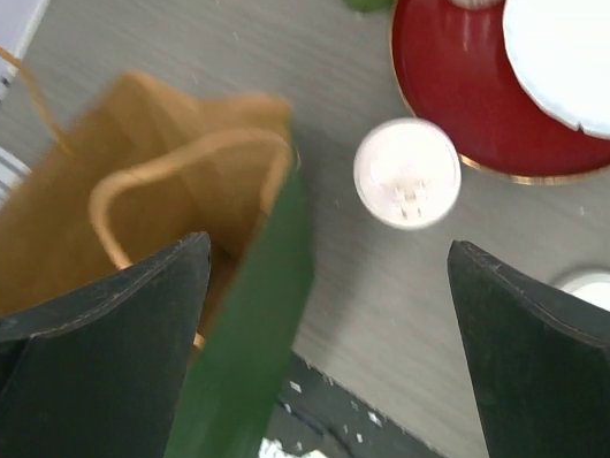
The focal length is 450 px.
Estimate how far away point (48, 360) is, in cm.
6.7
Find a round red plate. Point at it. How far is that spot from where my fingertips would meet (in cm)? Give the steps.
Where the fingertips would meet: pixel (327, 250), depth ≈ 14.9 cm
Round red plate: pixel (455, 76), depth ≈ 47.4 cm
Ahead = object depth − fingertip depth = 47.4 − 14.9 = 32.5 cm
Right of the fingertips ≈ 12.9 cm
Down from the fingertips ≈ -14.4 cm
Total distance = √(ahead² + right² + down²) = √(32.5² + 12.9² + (-14.4)²) = 37.8 cm
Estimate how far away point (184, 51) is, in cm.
56.3
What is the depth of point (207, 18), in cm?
55.6
